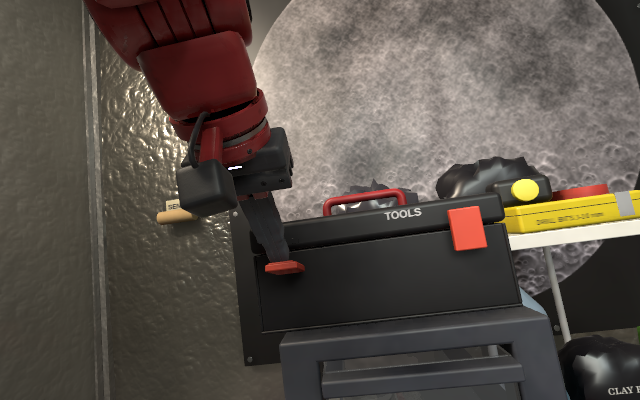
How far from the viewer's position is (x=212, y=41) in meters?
0.15

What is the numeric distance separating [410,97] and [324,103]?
0.30m

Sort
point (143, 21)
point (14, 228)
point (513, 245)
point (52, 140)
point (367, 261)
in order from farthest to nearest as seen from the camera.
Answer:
point (52, 140), point (14, 228), point (513, 245), point (367, 261), point (143, 21)

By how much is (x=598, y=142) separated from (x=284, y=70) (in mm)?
1076

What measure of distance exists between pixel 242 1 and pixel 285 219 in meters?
0.83

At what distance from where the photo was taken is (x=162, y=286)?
1.01m

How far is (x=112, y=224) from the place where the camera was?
1060mm

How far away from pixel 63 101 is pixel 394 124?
3.924ft

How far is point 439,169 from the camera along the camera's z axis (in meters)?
0.92

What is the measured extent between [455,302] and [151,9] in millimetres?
383

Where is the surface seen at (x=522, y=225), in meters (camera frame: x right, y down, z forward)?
(0.359, 0.045, 0.487)

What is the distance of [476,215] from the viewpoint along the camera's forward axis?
1.073 feet

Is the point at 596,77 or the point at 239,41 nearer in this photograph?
the point at 239,41

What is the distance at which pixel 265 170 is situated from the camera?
0.22m

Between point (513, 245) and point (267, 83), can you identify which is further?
point (267, 83)

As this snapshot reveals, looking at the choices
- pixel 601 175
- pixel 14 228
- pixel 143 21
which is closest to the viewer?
pixel 143 21

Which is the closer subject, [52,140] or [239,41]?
[239,41]

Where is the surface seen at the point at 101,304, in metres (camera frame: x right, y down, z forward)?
(-0.806, 0.386, 1.014)

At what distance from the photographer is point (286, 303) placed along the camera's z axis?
0.35m

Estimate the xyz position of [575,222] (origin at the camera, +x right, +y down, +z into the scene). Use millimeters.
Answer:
(448, 39, 482)

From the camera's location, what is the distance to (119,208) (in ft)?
3.49

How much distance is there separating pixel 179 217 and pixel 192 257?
0.16m

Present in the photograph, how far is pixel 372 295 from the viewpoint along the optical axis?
342 mm
